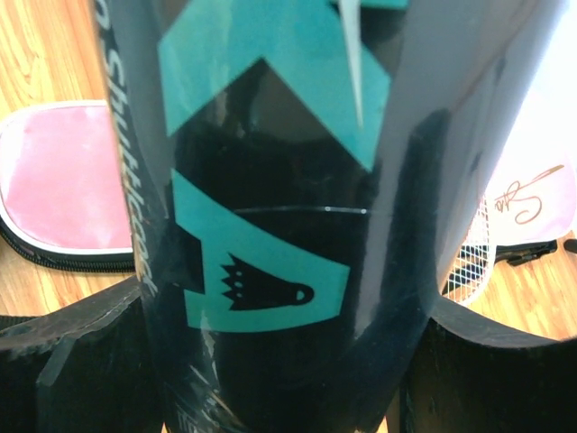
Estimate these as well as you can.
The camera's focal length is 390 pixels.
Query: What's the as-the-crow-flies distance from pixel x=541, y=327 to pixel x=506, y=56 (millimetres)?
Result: Around 534 mm
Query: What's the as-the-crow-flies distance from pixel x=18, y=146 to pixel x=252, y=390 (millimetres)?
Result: Around 231 mm
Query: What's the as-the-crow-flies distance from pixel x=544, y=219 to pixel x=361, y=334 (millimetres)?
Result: Around 542 mm
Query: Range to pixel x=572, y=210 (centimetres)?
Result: Around 53.5 cm
